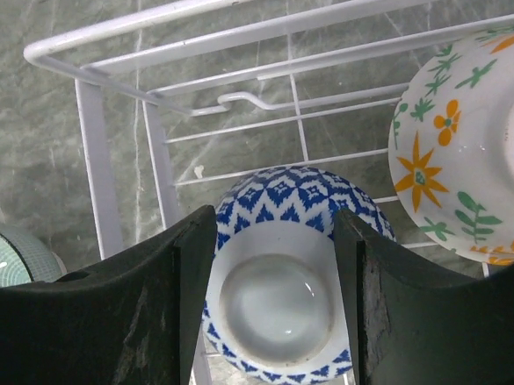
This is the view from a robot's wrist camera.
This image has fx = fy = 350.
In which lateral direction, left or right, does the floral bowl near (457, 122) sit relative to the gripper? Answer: Looks like right.
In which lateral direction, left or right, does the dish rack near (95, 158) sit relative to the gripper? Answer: Looks like left.
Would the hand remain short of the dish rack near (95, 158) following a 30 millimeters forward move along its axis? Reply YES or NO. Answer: NO
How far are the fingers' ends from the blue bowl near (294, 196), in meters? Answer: That's about 0.011 meters.
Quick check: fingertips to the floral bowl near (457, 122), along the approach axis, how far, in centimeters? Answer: Roughly 2.4 centimeters ahead of the tips.
